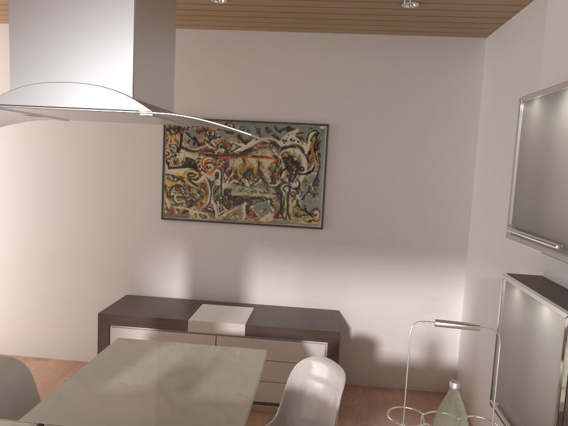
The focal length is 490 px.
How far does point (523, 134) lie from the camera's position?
2.00m

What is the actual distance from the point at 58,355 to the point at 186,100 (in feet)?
7.77

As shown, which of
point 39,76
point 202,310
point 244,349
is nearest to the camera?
point 39,76

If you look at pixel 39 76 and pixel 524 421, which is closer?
pixel 39 76

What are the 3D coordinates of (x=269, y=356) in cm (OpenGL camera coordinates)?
(-10, -99, -338)

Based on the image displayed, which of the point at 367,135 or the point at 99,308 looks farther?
the point at 99,308

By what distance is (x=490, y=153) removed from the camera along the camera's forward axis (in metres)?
3.34

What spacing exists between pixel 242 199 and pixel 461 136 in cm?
171

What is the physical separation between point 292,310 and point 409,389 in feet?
3.72

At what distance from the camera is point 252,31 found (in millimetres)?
3709

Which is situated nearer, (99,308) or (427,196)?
(427,196)

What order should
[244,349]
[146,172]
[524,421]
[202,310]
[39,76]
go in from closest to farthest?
[39,76], [524,421], [244,349], [202,310], [146,172]

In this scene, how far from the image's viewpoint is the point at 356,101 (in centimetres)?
369

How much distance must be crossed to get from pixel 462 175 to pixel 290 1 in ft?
5.82

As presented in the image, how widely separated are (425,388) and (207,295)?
1.87 m

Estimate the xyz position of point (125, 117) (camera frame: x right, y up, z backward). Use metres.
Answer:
(-0.33, 0.20, -1.03)

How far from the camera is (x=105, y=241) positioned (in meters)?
3.97

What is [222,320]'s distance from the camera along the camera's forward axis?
3.44 metres

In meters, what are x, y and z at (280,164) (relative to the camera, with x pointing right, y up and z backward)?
(-0.02, 0.37, -3.77)

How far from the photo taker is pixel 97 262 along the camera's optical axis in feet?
13.1

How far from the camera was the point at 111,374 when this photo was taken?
217cm

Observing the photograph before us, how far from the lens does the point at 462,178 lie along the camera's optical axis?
145 inches

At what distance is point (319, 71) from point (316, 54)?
0.13 meters
